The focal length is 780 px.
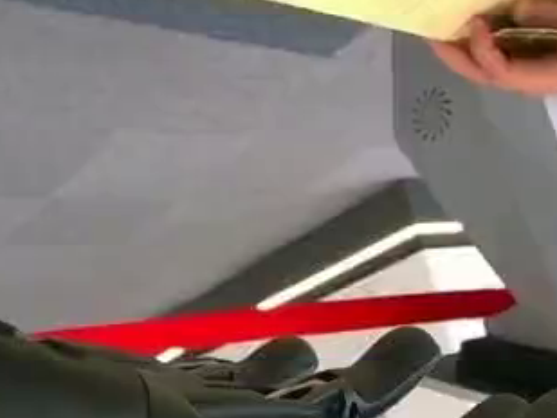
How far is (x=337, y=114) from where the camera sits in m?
2.504

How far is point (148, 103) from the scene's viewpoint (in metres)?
2.183

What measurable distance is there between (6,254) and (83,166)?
0.744m

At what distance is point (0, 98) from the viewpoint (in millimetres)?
2002

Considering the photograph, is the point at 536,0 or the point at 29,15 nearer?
the point at 536,0

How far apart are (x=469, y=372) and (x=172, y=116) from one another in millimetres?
1392

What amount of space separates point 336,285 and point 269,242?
0.372m

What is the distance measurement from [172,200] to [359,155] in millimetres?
696

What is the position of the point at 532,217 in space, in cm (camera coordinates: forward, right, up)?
(115.0, 38.8, -1.3)

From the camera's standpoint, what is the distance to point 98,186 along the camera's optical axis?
2.626 metres

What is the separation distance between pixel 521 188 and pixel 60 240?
7.187 feet

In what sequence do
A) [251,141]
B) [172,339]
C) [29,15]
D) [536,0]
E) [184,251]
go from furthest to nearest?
[184,251] → [251,141] → [29,15] → [172,339] → [536,0]

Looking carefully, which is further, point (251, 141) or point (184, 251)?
point (184, 251)

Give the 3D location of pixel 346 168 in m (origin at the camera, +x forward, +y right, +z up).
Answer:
(3.001, 0.271, 0.157)

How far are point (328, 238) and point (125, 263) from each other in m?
0.880

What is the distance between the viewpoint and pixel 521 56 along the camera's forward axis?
19.64 inches

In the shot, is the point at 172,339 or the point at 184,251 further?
the point at 184,251

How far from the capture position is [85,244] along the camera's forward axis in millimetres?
3116

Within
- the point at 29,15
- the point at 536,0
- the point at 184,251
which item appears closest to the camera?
the point at 536,0

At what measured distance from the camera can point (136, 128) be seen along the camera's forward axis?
7.556ft

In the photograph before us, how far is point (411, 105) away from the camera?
1.309 metres

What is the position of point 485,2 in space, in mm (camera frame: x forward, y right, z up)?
(470, 129, 129)

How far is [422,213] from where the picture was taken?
127.85 inches
